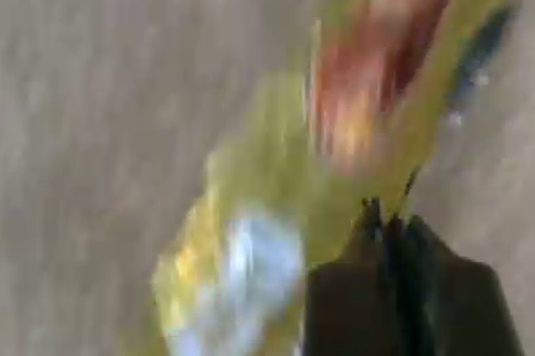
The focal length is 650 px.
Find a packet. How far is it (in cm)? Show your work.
Position in the image: (336, 139)
Edge pixels: (296, 63), (433, 141)
Apparent span = sqrt((433 - 296)**2 + (141 - 63)**2) = 158 px
Real span ~ 3.8 cm
Depth = focal length * real span / apparent span = 650 * 3.8 / 158 = 15.6 cm
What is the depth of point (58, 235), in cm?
15.5
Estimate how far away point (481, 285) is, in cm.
11.8
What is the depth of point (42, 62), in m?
0.17
